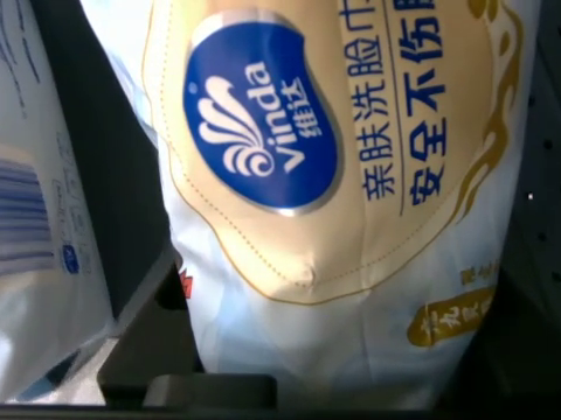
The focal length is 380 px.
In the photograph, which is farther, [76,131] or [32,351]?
[76,131]

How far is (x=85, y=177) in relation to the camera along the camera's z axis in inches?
7.01

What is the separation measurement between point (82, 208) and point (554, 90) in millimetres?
218

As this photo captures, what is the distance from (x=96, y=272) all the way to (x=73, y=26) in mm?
119

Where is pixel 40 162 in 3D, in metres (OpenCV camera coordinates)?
(-0.067, -0.013, 0.110)

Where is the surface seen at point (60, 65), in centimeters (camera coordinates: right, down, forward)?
(-10.2, -6.7, 18.1)

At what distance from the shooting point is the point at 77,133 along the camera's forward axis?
0.179m

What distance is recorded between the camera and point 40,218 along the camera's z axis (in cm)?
10.1

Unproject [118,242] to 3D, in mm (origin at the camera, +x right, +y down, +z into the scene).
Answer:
(-74, 15, 178)

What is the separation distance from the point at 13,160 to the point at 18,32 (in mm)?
52

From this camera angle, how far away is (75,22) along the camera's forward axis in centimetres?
18.2

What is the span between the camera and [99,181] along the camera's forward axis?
0.586ft

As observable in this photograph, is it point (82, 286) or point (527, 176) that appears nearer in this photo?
point (82, 286)

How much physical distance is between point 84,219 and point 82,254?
0.017m

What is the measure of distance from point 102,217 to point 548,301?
0.250 m

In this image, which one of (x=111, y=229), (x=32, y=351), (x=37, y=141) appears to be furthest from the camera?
(x=111, y=229)

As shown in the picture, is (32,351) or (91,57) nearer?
(32,351)

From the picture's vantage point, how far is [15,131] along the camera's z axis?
102 millimetres

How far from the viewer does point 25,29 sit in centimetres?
12.9

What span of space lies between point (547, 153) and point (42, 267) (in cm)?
22.6

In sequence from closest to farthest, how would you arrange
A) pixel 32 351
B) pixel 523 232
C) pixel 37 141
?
pixel 32 351
pixel 37 141
pixel 523 232

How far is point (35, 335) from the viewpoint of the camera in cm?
9.0

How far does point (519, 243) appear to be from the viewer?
225 mm
